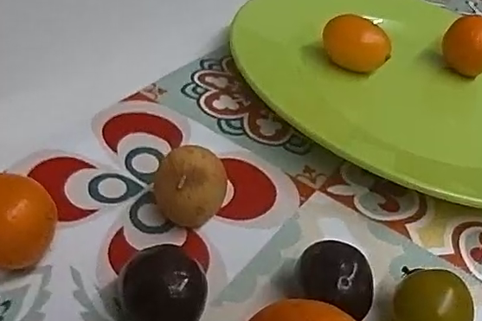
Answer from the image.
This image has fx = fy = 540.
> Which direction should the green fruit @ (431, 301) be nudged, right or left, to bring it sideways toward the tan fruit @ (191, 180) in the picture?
left
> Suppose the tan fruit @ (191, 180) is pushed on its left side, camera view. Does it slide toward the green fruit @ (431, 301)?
yes
